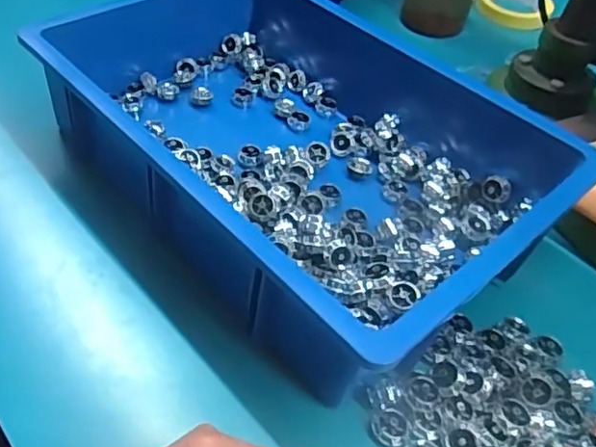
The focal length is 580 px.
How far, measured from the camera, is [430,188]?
1.962ft

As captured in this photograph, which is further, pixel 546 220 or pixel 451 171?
pixel 451 171

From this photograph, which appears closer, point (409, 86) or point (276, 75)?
point (409, 86)

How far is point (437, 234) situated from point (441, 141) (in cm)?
14.0

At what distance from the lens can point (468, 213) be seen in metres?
0.58

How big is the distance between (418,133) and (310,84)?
138 millimetres

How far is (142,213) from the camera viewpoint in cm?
52.9

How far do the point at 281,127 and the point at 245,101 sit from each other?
5.3 centimetres

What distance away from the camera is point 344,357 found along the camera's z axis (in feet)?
1.42

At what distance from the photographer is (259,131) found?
0.66m

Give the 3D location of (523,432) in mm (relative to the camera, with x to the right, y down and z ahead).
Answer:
(153, 144, 435)

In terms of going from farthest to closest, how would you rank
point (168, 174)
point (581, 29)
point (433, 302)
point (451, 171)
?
point (581, 29) > point (451, 171) > point (168, 174) > point (433, 302)

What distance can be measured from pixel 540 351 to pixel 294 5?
458 mm

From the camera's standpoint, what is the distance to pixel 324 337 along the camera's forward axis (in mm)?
436

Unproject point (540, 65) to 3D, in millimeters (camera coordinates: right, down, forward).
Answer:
(275, -183, 703)

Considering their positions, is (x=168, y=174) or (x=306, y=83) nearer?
(x=168, y=174)

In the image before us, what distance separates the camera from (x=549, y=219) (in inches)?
18.11

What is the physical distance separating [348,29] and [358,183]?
0.18 meters

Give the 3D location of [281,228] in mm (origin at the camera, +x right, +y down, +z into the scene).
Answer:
(-15, 4, 499)

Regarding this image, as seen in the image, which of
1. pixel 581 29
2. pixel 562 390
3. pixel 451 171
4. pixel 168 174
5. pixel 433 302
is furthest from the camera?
pixel 581 29

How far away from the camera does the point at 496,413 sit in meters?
0.44

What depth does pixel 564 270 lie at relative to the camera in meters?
0.58

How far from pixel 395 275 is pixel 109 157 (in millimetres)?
275
